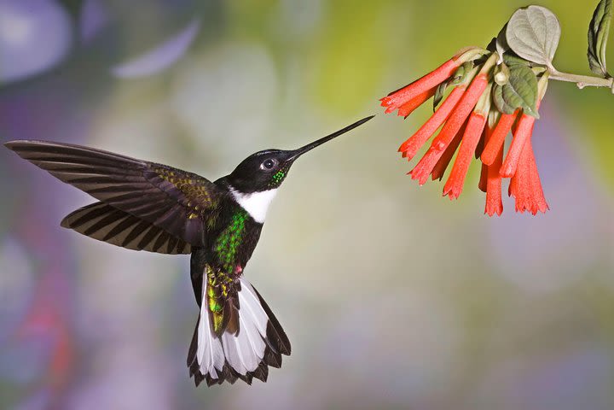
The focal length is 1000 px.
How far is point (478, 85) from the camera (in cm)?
26.8
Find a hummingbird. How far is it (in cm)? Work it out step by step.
Pixel: (189, 231)
Endpoints: (51, 142), (289, 354)
Size in the image = sqrt((289 - 51)**2 + (354 - 142)**2) = 319 px
Real size ~ 11.4 cm
Depth = focal length * real size / size in the image = 1000 * 11.4 / 319 = 35.7 cm
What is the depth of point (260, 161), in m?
0.34
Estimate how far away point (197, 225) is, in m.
0.36
